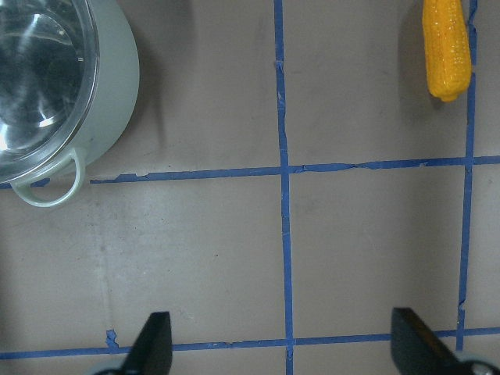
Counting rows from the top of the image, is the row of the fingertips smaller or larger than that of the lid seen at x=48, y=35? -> Larger.
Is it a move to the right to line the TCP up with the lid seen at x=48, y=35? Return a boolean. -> False
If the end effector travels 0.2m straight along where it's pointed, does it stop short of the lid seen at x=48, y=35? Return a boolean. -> True
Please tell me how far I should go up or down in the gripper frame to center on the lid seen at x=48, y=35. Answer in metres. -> Up by 0.199m.
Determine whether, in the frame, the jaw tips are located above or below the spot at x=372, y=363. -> Above.
